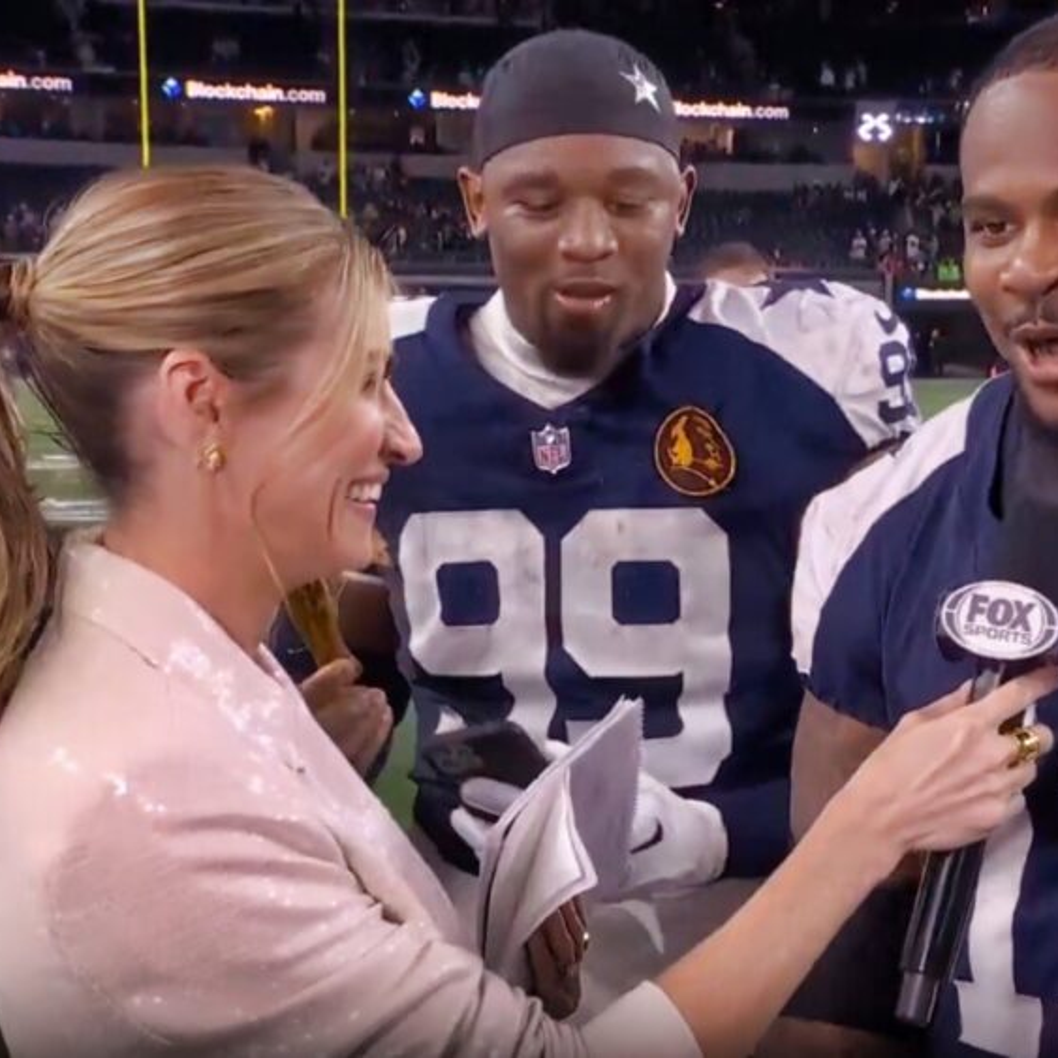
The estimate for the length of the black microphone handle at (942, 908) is 0.6 feet.
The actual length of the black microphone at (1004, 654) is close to 0.9 feet.
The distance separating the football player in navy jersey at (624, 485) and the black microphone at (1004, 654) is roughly 2.1 feet.
